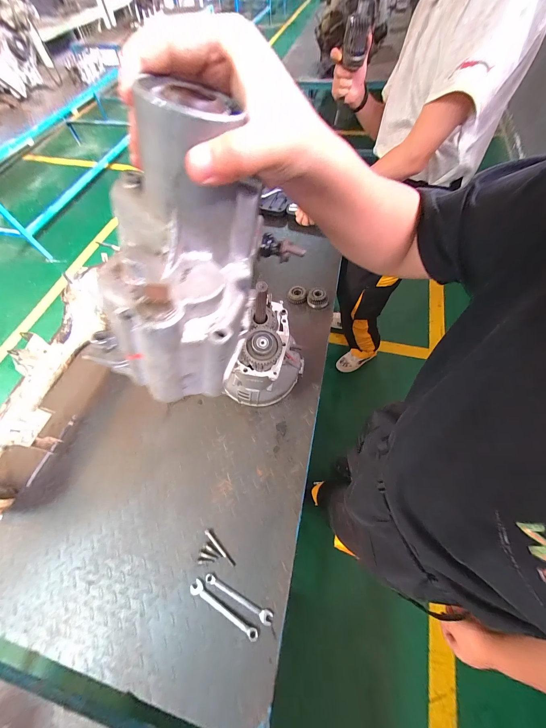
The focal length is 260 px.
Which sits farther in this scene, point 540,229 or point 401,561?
point 401,561

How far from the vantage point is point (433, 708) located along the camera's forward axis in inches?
37.67

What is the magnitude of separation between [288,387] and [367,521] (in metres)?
0.388

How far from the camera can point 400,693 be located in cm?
103.6

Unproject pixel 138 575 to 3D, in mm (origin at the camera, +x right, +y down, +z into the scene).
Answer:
(-338, 532, 655)

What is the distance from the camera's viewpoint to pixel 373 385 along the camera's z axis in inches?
61.33

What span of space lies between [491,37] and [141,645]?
1.453 meters

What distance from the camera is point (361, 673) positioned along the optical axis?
1.067 metres

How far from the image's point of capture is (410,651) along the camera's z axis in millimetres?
1091

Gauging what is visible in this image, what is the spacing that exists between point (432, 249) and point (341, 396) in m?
1.272

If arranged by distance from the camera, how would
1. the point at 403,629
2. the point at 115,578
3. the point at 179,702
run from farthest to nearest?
the point at 403,629
the point at 115,578
the point at 179,702

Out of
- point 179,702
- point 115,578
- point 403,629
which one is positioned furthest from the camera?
point 403,629

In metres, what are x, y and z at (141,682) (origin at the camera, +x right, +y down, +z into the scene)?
(-0.282, 0.682, 0.557)

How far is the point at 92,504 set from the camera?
0.739m

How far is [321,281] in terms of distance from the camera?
1.084 meters

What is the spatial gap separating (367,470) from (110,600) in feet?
2.295

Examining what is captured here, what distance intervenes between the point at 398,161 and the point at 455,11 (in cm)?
25.8

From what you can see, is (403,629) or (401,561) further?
(403,629)

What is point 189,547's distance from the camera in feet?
2.181

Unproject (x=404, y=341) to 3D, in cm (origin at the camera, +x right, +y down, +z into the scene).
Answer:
(86.9, -15.0, 171.6)

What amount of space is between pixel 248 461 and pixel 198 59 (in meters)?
0.761

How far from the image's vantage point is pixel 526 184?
23.0 cm

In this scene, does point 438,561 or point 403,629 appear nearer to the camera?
point 438,561
